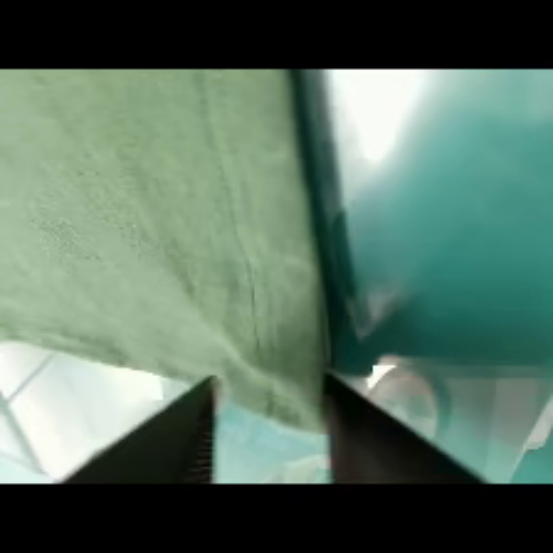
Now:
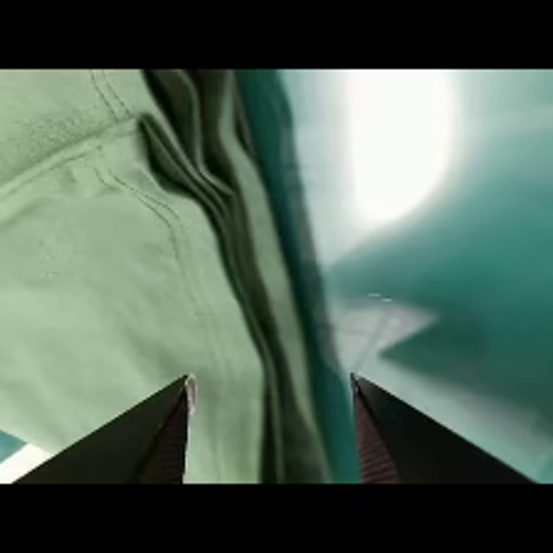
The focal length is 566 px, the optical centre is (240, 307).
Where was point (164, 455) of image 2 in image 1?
on the gripper
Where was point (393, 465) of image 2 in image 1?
on the gripper
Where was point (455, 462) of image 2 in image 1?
on the gripper
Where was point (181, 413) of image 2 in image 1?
on the gripper
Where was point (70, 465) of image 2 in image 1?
on the gripper
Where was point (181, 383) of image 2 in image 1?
on the gripper
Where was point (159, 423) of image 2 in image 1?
on the gripper
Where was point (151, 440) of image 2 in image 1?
on the gripper
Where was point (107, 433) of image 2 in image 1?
on the gripper
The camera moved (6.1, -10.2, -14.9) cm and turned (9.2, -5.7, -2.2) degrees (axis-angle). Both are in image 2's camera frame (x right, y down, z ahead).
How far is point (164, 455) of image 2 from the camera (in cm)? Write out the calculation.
Match in image 1: it moves with the camera, so can't triangulate
Depth ≈ 13.9 cm
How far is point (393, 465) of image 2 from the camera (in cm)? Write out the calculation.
Match in image 1: it moves with the camera, so can't triangulate
Depth ≈ 12.6 cm
